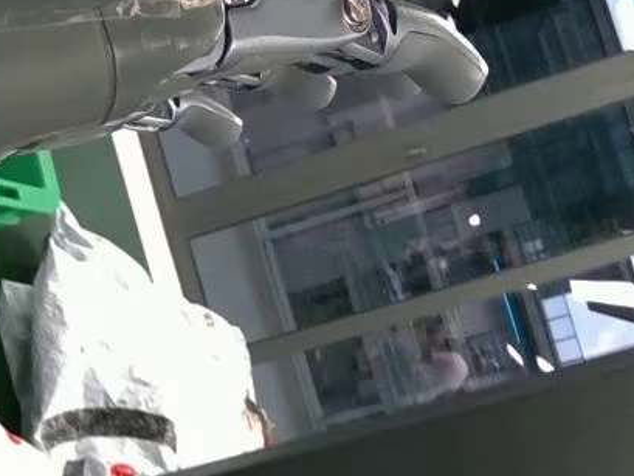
the spot at pixel (633, 228) distance from viewpoint (meters) = 2.15
range the spot at pixel (439, 241) to the spot at pixel (433, 293) (meters) = 0.18
the spot at pixel (338, 121)–the spot at pixel (332, 371) distance (meters) = 0.88
